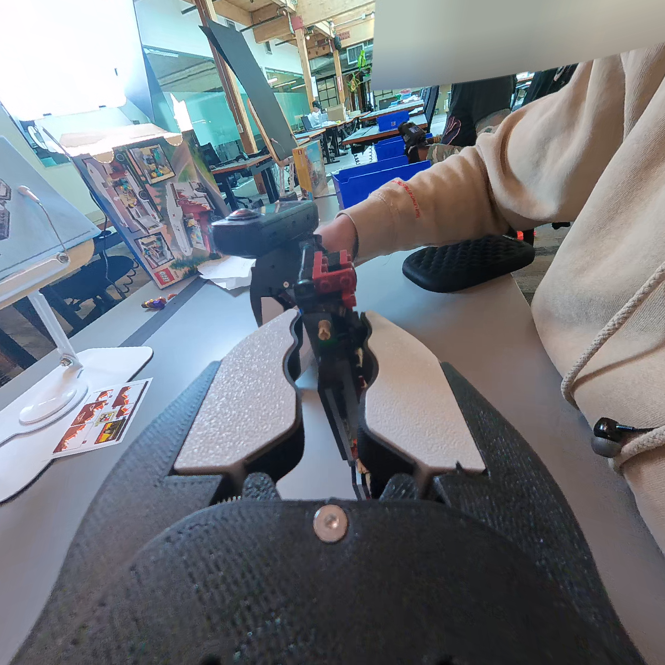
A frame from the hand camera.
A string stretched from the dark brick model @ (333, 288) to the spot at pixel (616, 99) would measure 316 mm.
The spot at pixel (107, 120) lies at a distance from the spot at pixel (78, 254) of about 471 mm.
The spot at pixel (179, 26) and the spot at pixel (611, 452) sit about 7366 mm from each other.
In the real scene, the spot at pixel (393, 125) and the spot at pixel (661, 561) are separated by 3242 mm, point to point.
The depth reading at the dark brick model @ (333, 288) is 106 mm.
